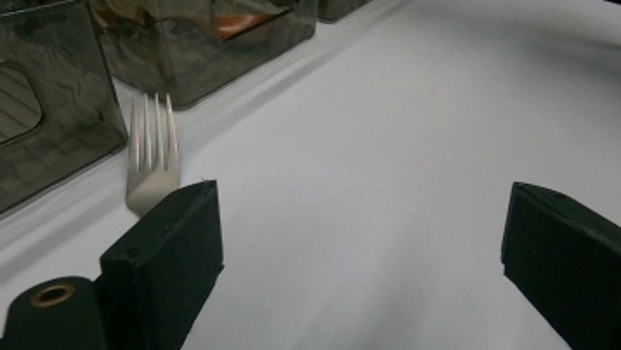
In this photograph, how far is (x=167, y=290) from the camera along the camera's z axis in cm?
7.1

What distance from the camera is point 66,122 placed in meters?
0.172

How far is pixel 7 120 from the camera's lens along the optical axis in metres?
0.161

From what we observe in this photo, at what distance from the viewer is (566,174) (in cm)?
21.8

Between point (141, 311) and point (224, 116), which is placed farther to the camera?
point (224, 116)

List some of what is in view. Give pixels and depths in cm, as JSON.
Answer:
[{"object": "fork", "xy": [151, 156], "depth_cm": 20.0}]

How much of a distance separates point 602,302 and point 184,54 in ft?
0.696

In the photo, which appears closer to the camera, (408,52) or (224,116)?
(224,116)

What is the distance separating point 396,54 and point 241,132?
15.9 centimetres

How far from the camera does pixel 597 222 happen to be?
0.236ft

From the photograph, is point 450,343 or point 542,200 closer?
point 542,200

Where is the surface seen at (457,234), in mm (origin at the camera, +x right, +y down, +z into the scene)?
(72, 29, 180)

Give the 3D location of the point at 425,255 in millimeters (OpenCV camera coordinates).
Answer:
(53, 37, 170)

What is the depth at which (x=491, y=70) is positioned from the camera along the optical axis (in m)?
0.303

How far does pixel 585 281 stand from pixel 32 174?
20.2cm

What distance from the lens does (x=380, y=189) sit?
7.79 inches

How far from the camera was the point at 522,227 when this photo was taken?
8.6 centimetres

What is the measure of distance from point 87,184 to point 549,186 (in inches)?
9.69
